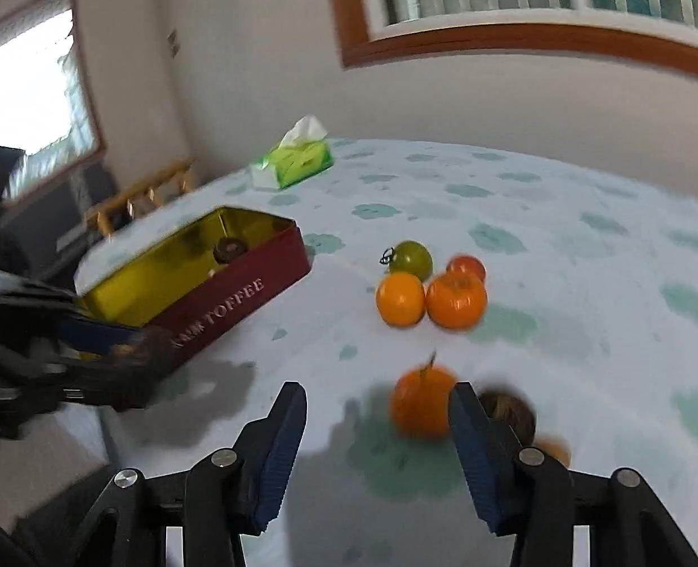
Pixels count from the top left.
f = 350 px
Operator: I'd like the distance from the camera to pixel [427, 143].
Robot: 70 centimetres
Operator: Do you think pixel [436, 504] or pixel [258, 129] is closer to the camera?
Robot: pixel [436, 504]
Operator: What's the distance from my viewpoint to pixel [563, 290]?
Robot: 24 centimetres
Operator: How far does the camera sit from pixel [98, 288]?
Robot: 33 centimetres
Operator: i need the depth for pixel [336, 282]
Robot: 31 centimetres
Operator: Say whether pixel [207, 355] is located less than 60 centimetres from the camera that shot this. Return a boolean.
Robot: true
